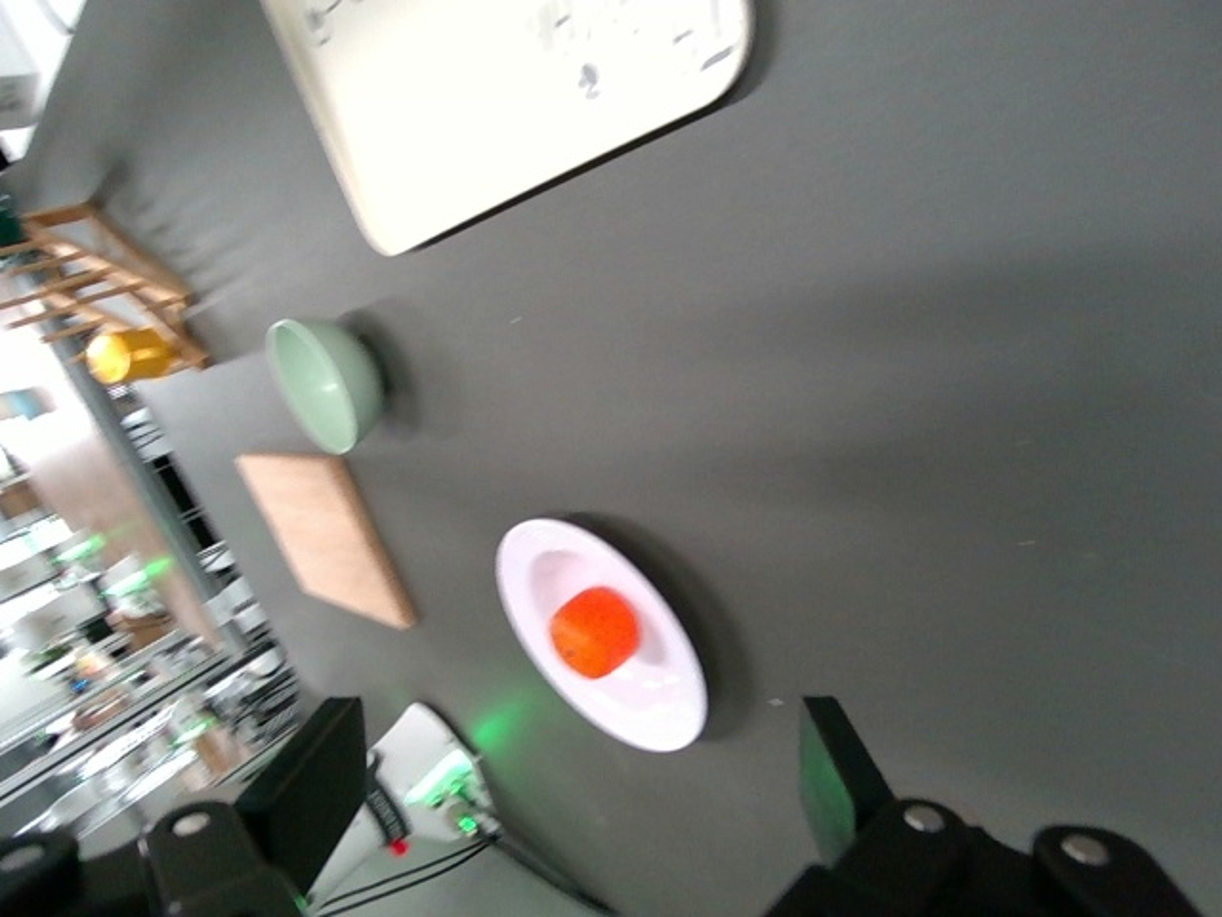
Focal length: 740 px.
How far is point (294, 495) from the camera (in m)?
1.01
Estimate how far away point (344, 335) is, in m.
0.67
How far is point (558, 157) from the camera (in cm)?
43.2
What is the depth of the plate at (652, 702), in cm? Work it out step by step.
Physical span ≈ 21.4 cm
Opposite edges: (519, 525), (684, 745)
Span in the image = √((684 - 519)² + (745 - 525)²) = 275 px
Depth = focal length · physical span / span in the image = 740 · 21.4 / 275 = 57.6 cm
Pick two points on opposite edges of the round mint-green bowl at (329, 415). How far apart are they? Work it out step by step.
Physical span ≈ 11.9 cm
Opposite edges: (297, 319), (362, 438)
Span in the image = √((362 - 297)² + (438 - 319)²) = 136 px
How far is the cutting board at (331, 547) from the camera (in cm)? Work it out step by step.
Physical span ≈ 24.8 cm
Opposite edges: (286, 455), (366, 616)
Span in the image = √((366 - 286)² + (616 - 455)²) = 180 px
Depth = focal length · physical span / span in the image = 740 · 24.8 / 180 = 102.0 cm
